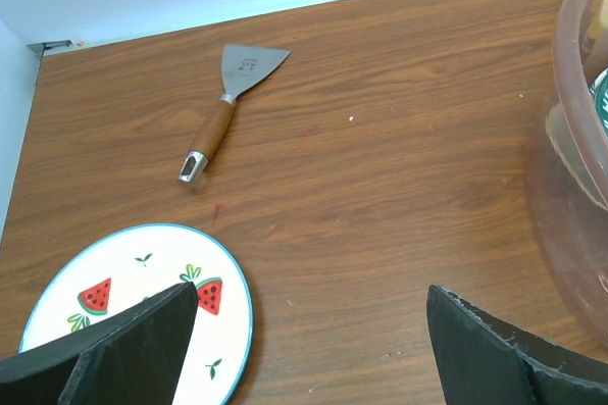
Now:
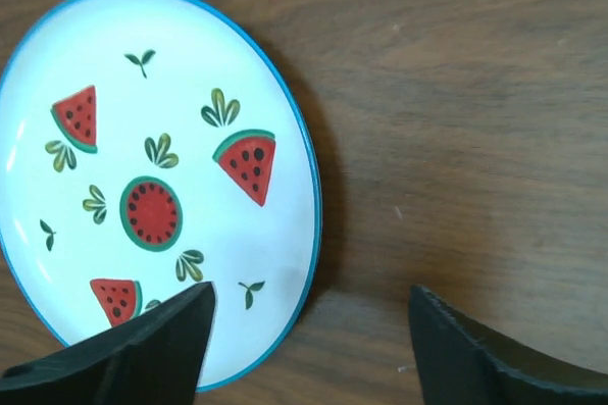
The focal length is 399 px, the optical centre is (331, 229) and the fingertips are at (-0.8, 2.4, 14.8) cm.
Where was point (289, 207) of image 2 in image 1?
[233, 310]
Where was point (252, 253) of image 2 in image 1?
[211, 343]
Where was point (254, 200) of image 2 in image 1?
[212, 313]
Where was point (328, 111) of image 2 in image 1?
[246, 264]
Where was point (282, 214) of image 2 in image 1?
[229, 315]
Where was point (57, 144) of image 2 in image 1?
[77, 315]
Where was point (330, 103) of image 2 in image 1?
[246, 261]
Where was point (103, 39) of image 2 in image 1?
[121, 252]
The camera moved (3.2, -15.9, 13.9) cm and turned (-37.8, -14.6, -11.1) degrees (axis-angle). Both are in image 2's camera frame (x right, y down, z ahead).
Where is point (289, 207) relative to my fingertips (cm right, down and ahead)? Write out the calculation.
In image 1: (233, 310)
Lens distortion: small
Without the rotation = (233, 310) rotated by (37.8, 14.6, 11.1) degrees = (348, 21)
Shift in y = 21 - 207 = -186 px
Pixels from centre = 21 - 229 = -208 px
Depth = (focal length * move down - pixels from centre * move ahead) / shift = (399 * (-15.9) - (-208) * 13.9) / (-186) = (-6344.1 - (-2891.2)) / (-186) = -3452.9 / (-186) = 18.6 cm
Right of the camera = (x - centre x) * depth / focal length = (289 - 331) * 18.6 / 399 = -2.0 cm
Down from the camera = (y - centre y) * depth / focal length = (207 - 229) * 18.6 / 399 = -1.0 cm
Offset = (right, down, depth) - fingertips = (-2.0, -1.0, 18.6) - (-0.8, 2.4, 14.8) = (-1.2, -3.4, 3.8) cm
Is that point where the fingertips would close? no
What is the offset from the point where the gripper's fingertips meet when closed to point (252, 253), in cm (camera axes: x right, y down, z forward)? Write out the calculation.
In image 1: (211, 343)
Lens distortion: small
Without the rotation = (211, 343) rotated by (37.8, 14.6, 11.1) degrees = (323, 54)
Shift in y = 54 - 253 = -199 px
Pixels from centre = 54 - 229 = -175 px
Depth = (focal length * move down - pixels from centre * move ahead) / shift = (399 * (-15.9) - (-175) * 13.9) / (-199) = (-6344.1 - (-2432.5)) / (-199) = -3911.6 / (-199) = 19.7 cm
Right of the camera = (x - centre x) * depth / focal length = (252 - 331) * 19.7 / 399 = -3.9 cm
Down from the camera = (y - centre y) * depth / focal length = (253 - 229) * 19.7 / 399 = 1.2 cm
Offset = (right, down, depth) - fingertips = (-3.9, 1.2, 19.7) - (-0.8, 2.4, 14.8) = (-3.1, -1.2, 4.9) cm
Is that point where the fingertips would close? no
